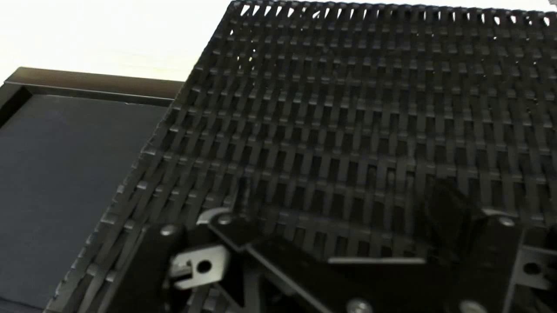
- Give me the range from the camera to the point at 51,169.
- 40.1cm.
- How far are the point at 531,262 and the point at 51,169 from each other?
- 47.3cm.
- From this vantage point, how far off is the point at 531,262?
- 11.3cm.
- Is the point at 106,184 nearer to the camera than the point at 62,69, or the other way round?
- The point at 106,184.
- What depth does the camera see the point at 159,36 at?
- 49.1cm.
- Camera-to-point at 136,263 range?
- 9.2cm.
